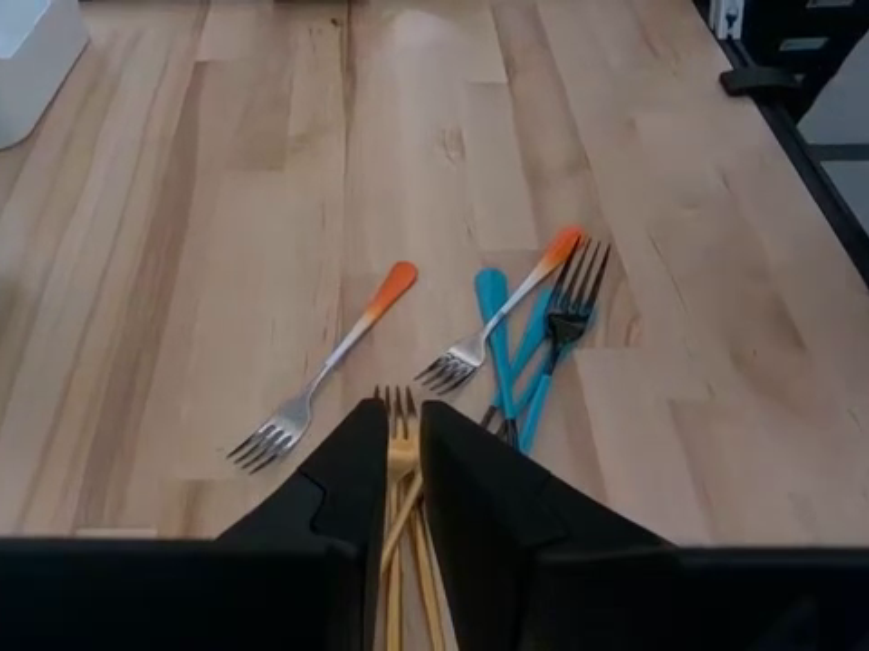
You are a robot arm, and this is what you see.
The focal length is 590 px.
Prompt: In a horizontally flipped copy of this image, which side of the orange-handled fork seen at 274,440 would the blue handle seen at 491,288 be on, right or left?
Response: left

Prompt: Looking at a see-through print of this image from the printed side, is the blue handle to the right or left of the orange-handled fork seen at 274,440?
Response: right

Prompt: In OpenGL-style texture coordinates with v = 0 at the bottom of the image, which has the greater v, the dark fork seen at 583,270 or the orange-handled fork seen at 274,440?
Response: the dark fork

